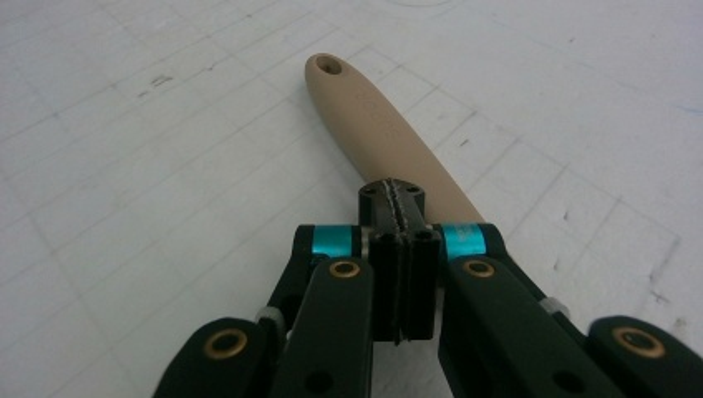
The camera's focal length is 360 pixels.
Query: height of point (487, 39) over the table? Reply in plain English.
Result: Its height is 0 mm.
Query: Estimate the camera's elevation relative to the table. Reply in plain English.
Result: The camera is at 101 mm.
